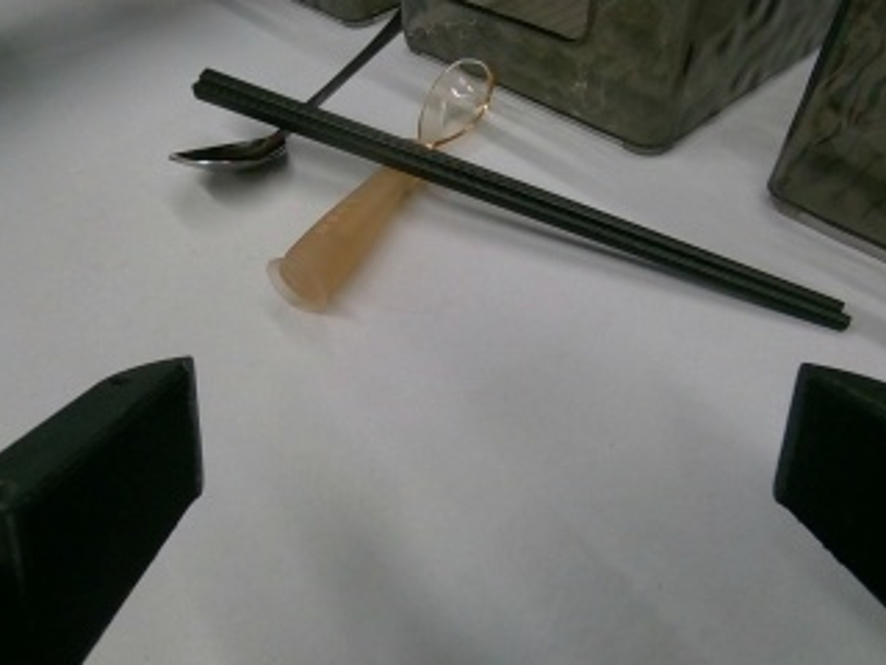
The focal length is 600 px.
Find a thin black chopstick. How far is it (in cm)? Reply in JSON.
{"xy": [220, 90], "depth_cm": 22.8}
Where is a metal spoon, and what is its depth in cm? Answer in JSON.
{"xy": [242, 156], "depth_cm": 23.0}
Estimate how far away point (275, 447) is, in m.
0.16
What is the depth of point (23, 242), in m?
0.23
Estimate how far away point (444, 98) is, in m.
0.26
